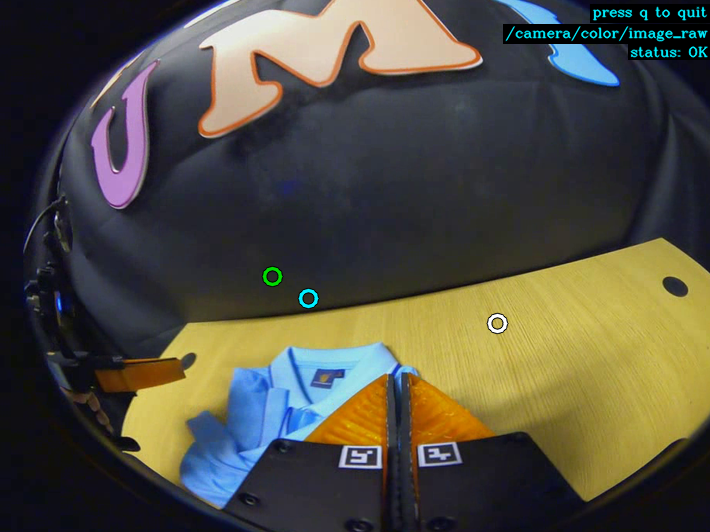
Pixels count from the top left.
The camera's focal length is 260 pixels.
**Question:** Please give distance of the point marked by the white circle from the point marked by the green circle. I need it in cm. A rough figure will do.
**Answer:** 31

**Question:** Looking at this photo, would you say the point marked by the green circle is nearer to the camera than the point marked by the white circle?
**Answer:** No.

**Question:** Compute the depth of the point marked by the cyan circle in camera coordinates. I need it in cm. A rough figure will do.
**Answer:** 37

